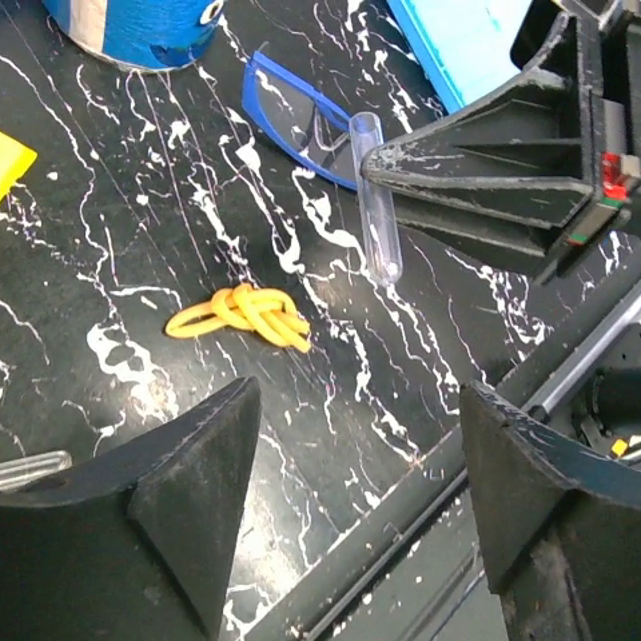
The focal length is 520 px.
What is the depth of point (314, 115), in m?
0.39
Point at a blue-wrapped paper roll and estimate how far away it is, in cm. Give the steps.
Pixel: (138, 34)
Edges: (68, 35), (212, 35)
Size in the image = 212 - 68 = 144 px
Actual size ≈ 8.3 cm
Depth = focal length × actual size / size in the image = 520 × 8.3 / 144 = 30.0 cm
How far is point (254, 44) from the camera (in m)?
0.38
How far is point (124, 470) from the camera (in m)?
0.08
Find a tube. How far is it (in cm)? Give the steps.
Pixel: (381, 237)
Edges: (359, 201), (392, 196)
Size in the image = √((392 - 359)² + (201 - 196)²) = 33 px
Actual size ≈ 1.3 cm
Depth = focal length × actual size / size in the image = 520 × 1.3 / 33 = 20.5 cm
